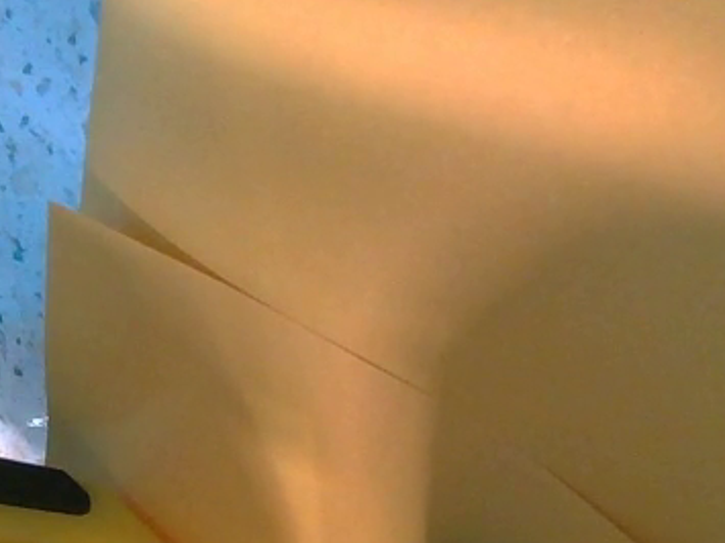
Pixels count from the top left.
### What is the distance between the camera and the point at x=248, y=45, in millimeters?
Depth: 86 mm.

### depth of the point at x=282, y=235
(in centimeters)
The camera is 9.0 cm from the point at x=282, y=235.

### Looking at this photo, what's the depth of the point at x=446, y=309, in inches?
I'd say 3.1 in.

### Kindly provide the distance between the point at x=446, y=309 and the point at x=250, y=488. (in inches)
It's about 1.6 in.

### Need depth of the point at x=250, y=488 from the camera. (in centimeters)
About 10.2 cm.

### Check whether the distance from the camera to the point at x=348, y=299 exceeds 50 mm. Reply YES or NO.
YES

